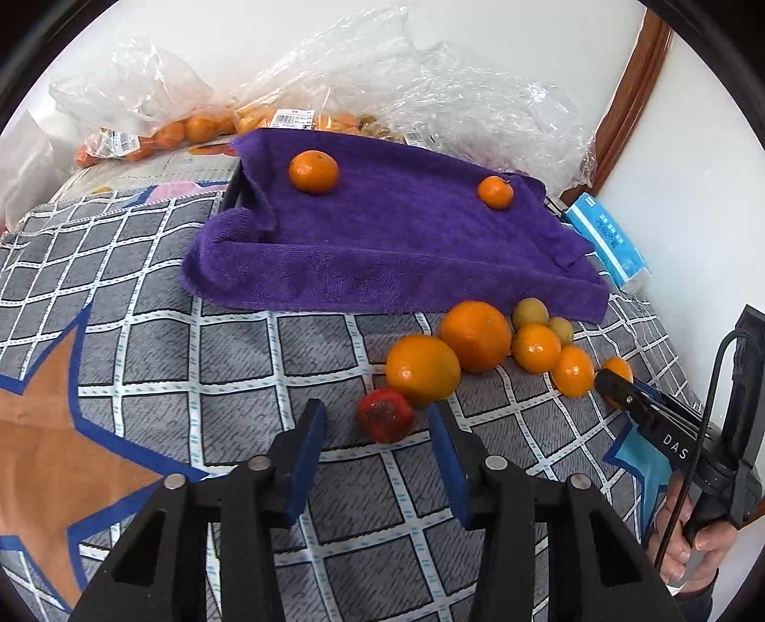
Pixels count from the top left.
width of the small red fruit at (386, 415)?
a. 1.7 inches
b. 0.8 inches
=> b
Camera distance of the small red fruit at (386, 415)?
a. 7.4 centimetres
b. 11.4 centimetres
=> b
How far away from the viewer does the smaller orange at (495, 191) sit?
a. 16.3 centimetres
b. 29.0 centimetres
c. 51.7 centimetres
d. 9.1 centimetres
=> b
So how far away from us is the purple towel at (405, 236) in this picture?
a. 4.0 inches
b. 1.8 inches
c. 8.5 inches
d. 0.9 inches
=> c
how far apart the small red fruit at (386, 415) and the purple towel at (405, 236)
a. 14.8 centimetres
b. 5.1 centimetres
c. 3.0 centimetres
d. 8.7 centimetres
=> a
